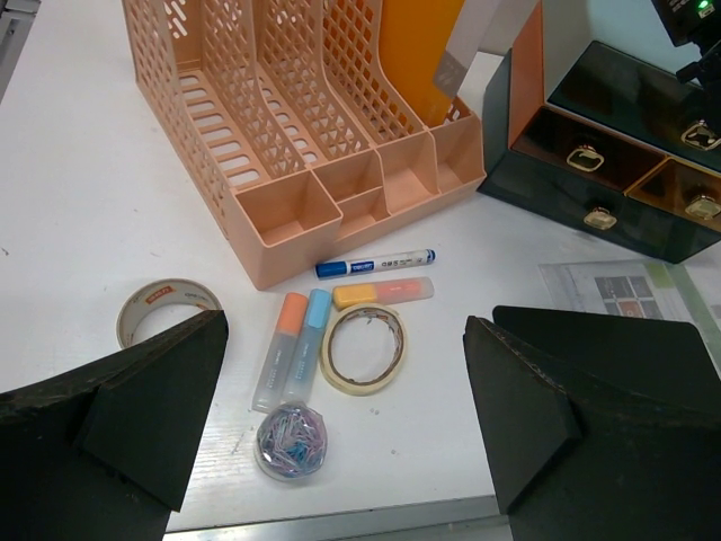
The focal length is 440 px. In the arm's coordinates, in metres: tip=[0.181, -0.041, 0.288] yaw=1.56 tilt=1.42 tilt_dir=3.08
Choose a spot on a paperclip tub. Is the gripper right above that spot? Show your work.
Paperclip tub: at (293, 440)
Where the gripper would land: (268, 443)
Gap right in the picture ~ 0.020 m
Gap up in the picture ~ 0.003 m
Picture right, in the arm's axes = (cos(yaw), sin(yaw)) = (cos(1.56), sin(1.56)) = (0.011, 1.000)
Picture up, in the arm's axes = (-sin(yaw), cos(yaw)) = (-1.000, 0.011)
Move = gap right * picture right + gap up * picture up = 0.020 * (0.011, 1.000) + 0.003 * (-1.000, 0.011) = (-0.003, 0.020) m
New position = tip + move = (0.181, -0.041) + (-0.003, 0.020) = (0.178, -0.021) m
Distance to move = sqrt((-0.003)**2 + 0.020**2) = 0.02022 m
Lined up (within 0.02 m)? 0.02022 >= 0.02, so no
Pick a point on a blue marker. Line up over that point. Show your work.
Blue marker: at (374, 265)
Where the gripper would land: (268, 443)
Gap right in the picture ~ 0.098 m
Gap up in the picture ~ 0.196 m
Picture right, in the arm's axes = (cos(yaw), sin(yaw)) = (cos(1.56), sin(1.56)) = (0.011, 1.000)
Picture up, in the arm's axes = (-sin(yaw), cos(yaw)) = (-1.000, 0.011)
Move = gap right * picture right + gap up * picture up = 0.098 * (0.011, 1.000) + 0.196 * (-1.000, 0.011) = (-0.195, 0.100) m
New position = tip + move = (0.181, -0.041) + (-0.195, 0.100) = (-0.014, 0.059) m
Distance to move = sqrt((-0.195)**2 + 0.100**2) = 0.219 m
Lined up already (within 0.02 m)? 0.219 >= 0.02, so no
